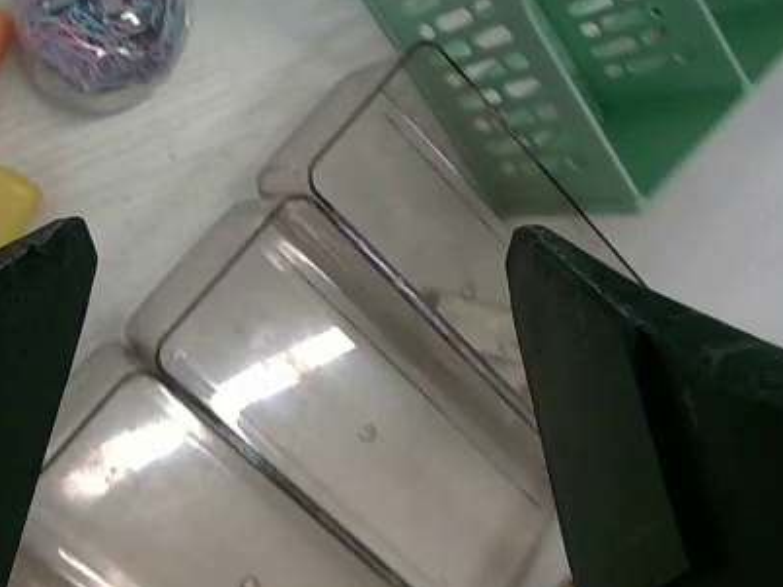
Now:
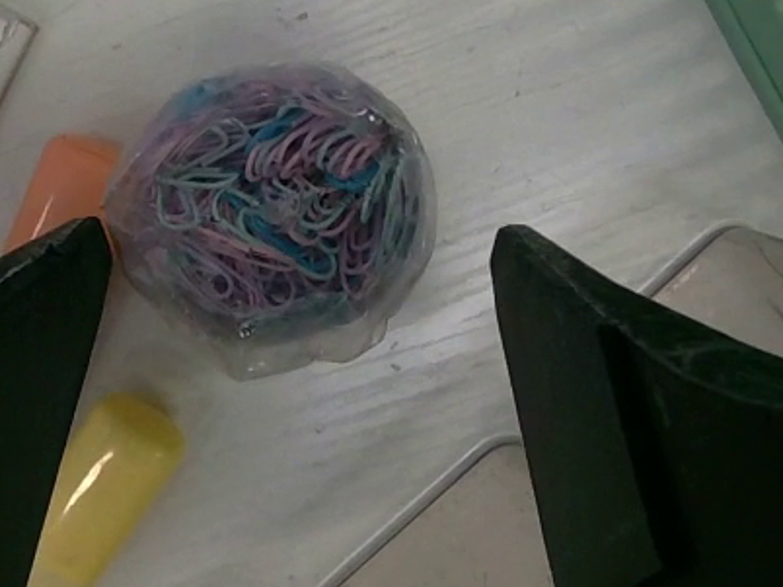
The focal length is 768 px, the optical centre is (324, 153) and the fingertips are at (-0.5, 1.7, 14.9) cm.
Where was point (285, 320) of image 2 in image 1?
[109, 84]
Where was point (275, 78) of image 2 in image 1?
out of view
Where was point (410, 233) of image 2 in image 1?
[177, 33]
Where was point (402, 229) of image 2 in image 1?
[173, 30]
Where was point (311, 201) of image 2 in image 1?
[123, 14]
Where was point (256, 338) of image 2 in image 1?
[91, 92]
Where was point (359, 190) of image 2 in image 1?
[149, 9]
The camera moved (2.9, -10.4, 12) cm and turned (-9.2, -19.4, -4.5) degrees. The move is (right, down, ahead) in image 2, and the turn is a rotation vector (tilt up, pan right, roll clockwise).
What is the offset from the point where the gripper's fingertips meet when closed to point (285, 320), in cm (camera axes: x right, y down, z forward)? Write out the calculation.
In image 1: (109, 84)
Lens distortion: small
Corrected for the turn = (109, 84) rotated by (9.2, 19.4, 4.5) degrees = (383, -46)
Shift in y = -46 - 320 = -366 px
Pixels from centre = -46 - 153 = -199 px
Depth = (focal length * move down - pixels from centre * move ahead) / shift = (768 * (-10.4) - (-199) * 12) / (-366) = (-7987.2 - (-2388)) / (-366) = -5599.2 / (-366) = 15.3 cm
Right of the camera = (x - centre x) * depth / focal length = (285 - 324) * 15.3 / 768 = -0.8 cm
Down from the camera = (y - centre y) * depth / focal length = (320 - 153) * 15.3 / 768 = 3.3 cm
From the fingertips = (right, down, depth) - fingertips = (-0.8, 3.3, 15.3) - (-0.5, 1.7, 14.9) = (-0.3, 1.6, 0.4) cm
If I closed now, would that point be between the fingertips? maybe
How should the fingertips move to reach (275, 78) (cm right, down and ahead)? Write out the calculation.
In image 1: out of view, so can't triangulate
Depth: about 14.5 cm
Right of the camera = (x - centre x) * depth / focal length = (275 - 324) * 14.5 / 768 = -0.9 cm
Down from the camera = (y - centre y) * depth / focal length = (78 - 153) * 14.5 / 768 = -1.4 cm
From the fingertips = (right, down, depth) - fingertips = (-0.9, -1.4, 14.5) - (-0.5, 1.7, 14.9) = (-0.4, -3.1, -0.4) cm
If I closed now, would that point be between the fingertips? no
